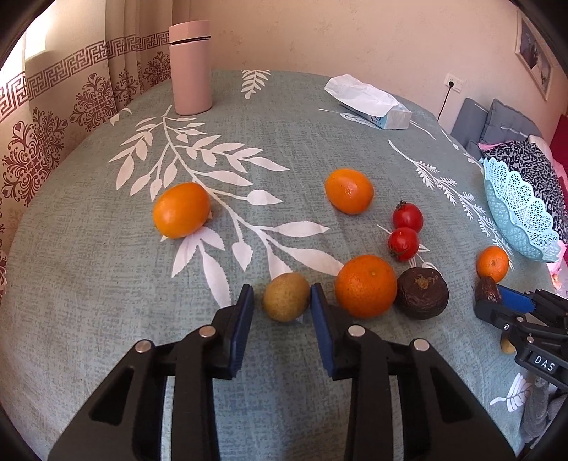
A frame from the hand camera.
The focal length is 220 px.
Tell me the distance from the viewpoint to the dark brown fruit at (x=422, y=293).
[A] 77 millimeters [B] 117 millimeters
[B] 117 millimeters
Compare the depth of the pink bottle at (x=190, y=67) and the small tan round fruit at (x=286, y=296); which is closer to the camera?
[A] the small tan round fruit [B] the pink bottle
[A] the small tan round fruit
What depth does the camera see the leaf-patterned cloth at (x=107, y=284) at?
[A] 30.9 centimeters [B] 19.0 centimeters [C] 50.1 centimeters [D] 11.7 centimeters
[D] 11.7 centimeters
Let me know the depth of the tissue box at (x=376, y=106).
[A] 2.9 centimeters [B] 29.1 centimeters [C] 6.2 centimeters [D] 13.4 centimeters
[B] 29.1 centimeters
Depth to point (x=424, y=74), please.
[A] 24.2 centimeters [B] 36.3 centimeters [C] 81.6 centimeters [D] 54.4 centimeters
[C] 81.6 centimeters
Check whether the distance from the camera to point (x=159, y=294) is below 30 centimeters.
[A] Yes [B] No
[A] Yes
